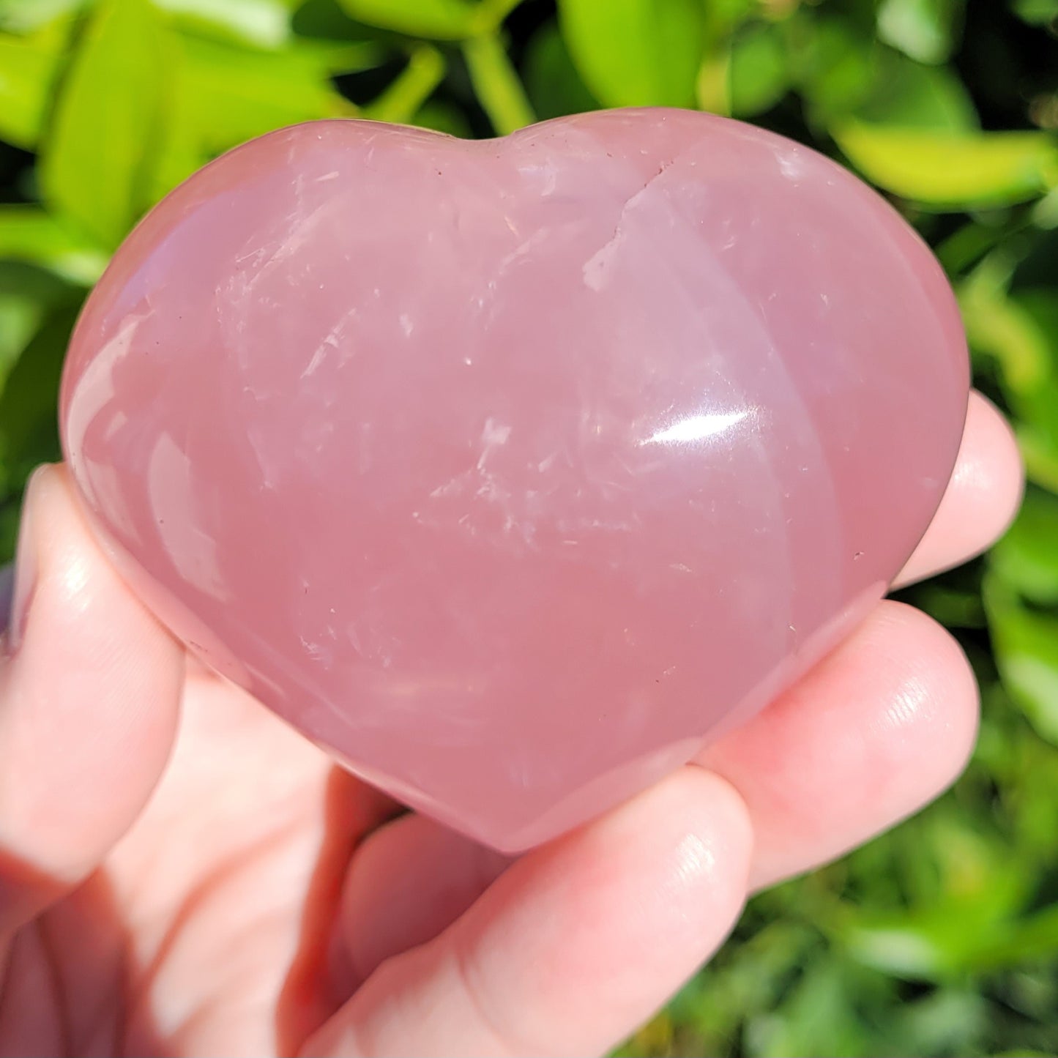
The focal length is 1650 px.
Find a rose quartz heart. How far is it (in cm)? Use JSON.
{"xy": [518, 440], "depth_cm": 13.1}
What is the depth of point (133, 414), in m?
0.135
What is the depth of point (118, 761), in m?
0.154
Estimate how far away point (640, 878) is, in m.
0.151
